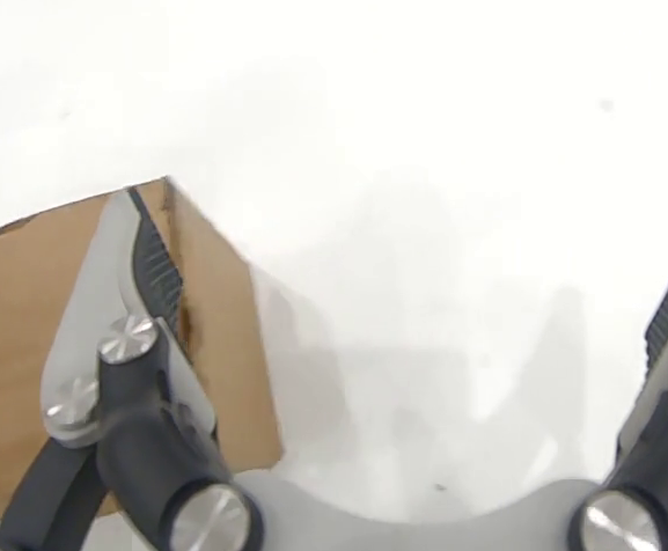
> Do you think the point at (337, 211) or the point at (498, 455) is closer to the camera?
the point at (498, 455)
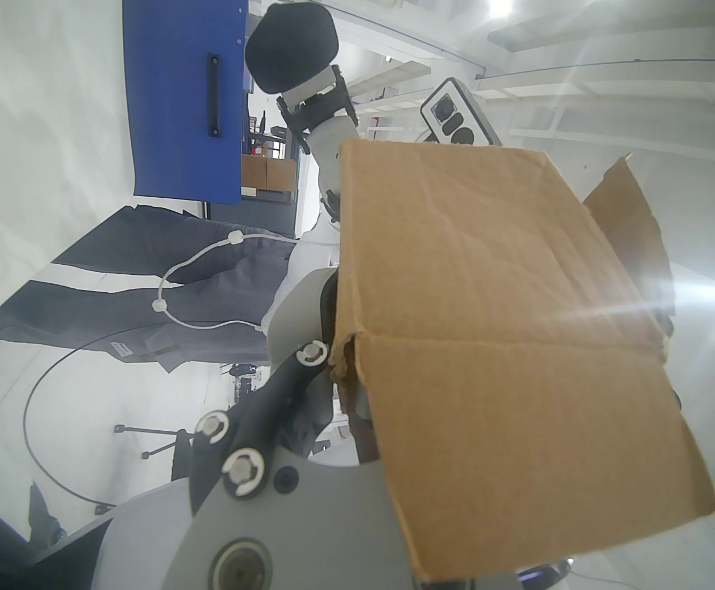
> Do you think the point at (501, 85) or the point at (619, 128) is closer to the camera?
the point at (619, 128)
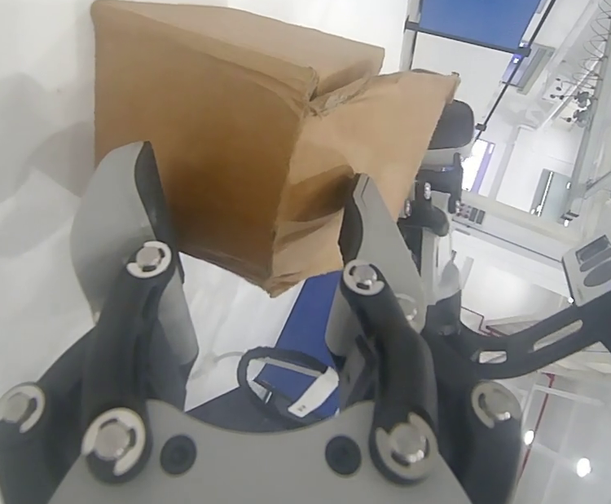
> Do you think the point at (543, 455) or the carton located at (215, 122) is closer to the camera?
the carton located at (215, 122)
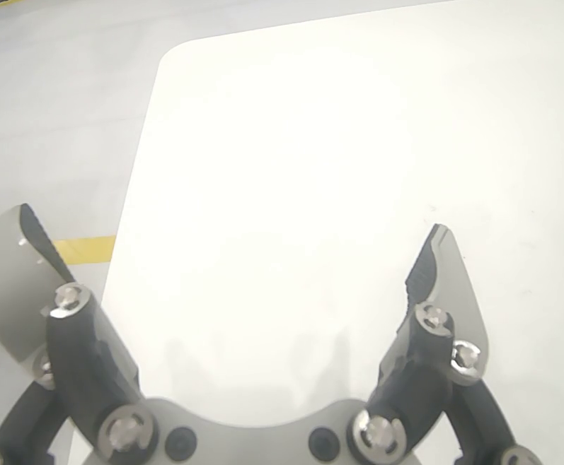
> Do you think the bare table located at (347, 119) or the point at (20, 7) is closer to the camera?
the bare table located at (347, 119)
